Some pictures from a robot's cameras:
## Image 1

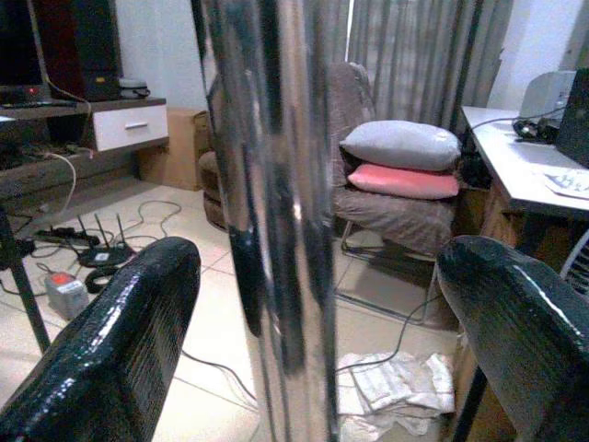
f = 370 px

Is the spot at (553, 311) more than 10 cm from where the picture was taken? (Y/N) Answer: N.
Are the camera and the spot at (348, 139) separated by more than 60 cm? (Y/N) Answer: Y.
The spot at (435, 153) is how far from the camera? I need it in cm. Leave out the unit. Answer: 122.1
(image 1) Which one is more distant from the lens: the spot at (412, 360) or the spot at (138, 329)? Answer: spot at (412, 360)
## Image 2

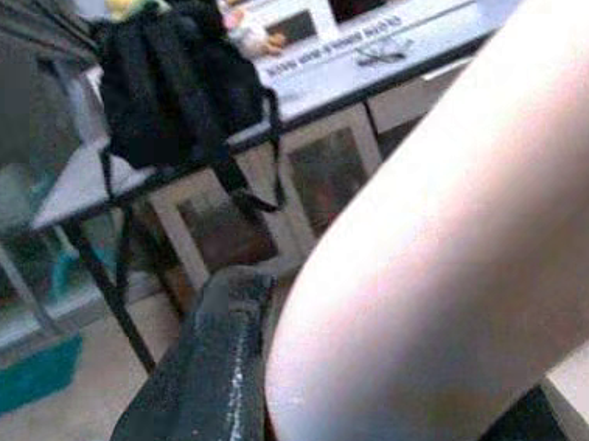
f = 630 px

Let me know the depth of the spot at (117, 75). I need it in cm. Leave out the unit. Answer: 105.0
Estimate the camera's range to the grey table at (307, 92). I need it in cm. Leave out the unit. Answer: 122.2
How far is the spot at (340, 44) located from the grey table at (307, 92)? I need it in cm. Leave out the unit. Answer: 22.3
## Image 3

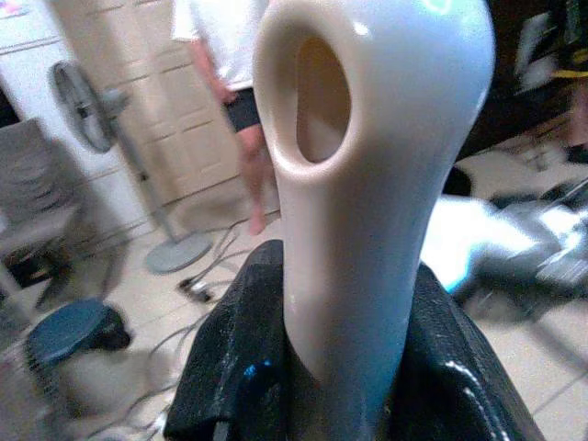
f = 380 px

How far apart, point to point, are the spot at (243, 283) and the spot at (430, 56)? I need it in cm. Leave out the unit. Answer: 4.7
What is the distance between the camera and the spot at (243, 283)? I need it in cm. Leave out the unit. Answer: 6.8
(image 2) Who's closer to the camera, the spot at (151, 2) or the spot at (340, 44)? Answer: spot at (151, 2)
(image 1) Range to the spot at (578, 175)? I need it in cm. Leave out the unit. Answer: 66.3
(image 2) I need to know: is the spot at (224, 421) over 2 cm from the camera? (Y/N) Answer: Y.
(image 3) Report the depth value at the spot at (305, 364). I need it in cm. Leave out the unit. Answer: 6.0
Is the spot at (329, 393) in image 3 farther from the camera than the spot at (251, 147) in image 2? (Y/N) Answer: N.
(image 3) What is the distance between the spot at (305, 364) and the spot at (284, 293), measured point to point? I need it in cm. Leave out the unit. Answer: 1.2
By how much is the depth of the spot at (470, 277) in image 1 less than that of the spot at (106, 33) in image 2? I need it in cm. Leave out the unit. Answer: 92.2
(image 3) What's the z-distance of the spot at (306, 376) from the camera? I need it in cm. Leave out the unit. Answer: 6.1
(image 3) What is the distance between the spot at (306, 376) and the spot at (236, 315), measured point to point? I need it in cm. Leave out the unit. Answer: 1.5
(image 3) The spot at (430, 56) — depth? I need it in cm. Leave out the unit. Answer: 5.0
